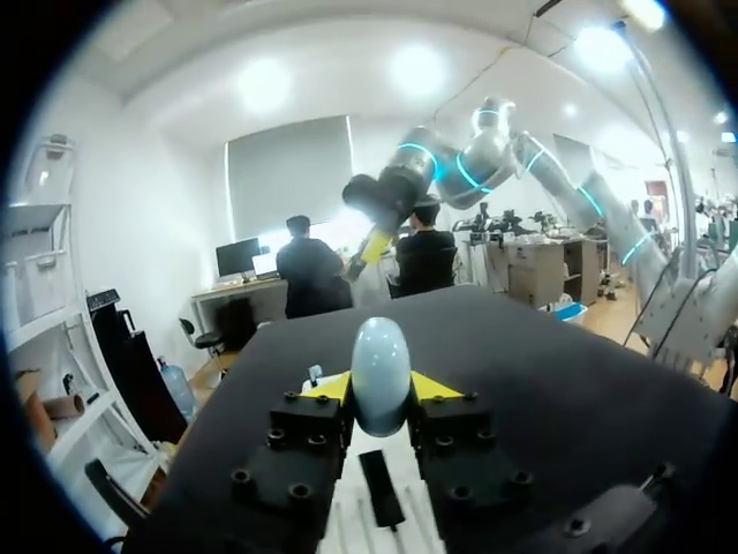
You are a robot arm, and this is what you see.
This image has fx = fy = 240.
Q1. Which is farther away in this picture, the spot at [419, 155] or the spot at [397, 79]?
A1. the spot at [397, 79]

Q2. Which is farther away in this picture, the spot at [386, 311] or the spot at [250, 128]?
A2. the spot at [250, 128]

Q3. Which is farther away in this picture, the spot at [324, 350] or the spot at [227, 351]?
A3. the spot at [227, 351]

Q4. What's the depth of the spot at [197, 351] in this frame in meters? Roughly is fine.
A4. approximately 1.8m

